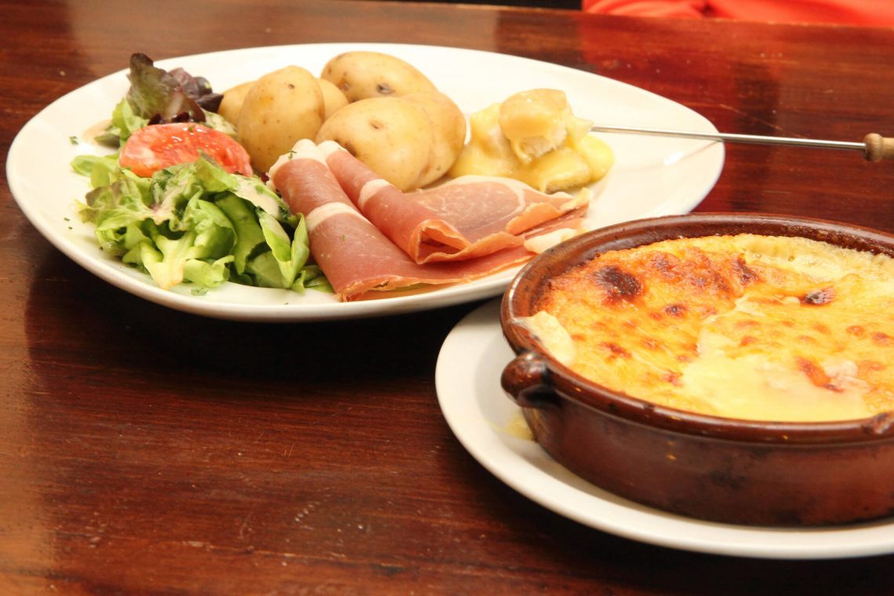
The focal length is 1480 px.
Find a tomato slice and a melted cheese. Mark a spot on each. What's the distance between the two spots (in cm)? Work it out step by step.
Tomato slice: at (180, 147), depth: about 61.1 cm
Melted cheese: at (535, 143), depth: about 65.4 cm
Offset across the image: about 14.9 cm
Depth offset = 65.4 - 61.1 = 4.3 cm
Total distance = sqrt(offset across the image^2 + depth offset^2) = sqrt(14.9^2 + 4.3^2) = 15.5 cm
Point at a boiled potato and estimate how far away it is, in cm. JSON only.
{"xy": [384, 138], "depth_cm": 62.5}
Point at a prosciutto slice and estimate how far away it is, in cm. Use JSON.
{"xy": [451, 211], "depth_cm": 59.5}
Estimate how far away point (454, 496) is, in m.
0.468
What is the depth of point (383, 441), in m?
0.490
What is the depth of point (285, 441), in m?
0.490
